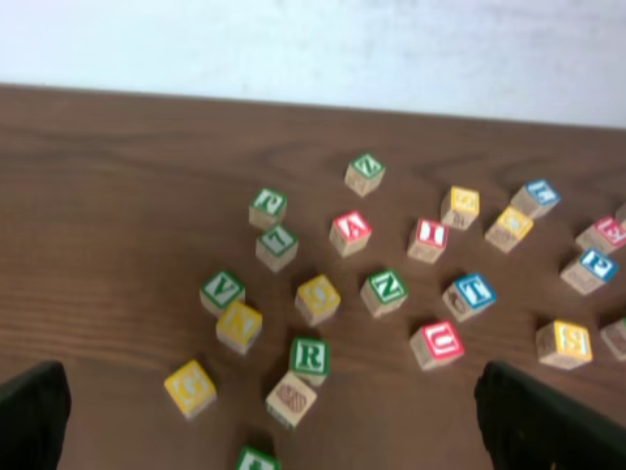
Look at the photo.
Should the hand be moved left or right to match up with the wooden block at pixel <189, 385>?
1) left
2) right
1
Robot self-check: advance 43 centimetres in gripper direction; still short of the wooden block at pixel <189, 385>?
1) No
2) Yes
1
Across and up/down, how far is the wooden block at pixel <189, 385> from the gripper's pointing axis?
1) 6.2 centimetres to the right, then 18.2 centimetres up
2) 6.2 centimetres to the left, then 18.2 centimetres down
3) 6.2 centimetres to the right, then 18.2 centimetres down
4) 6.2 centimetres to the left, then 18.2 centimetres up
2
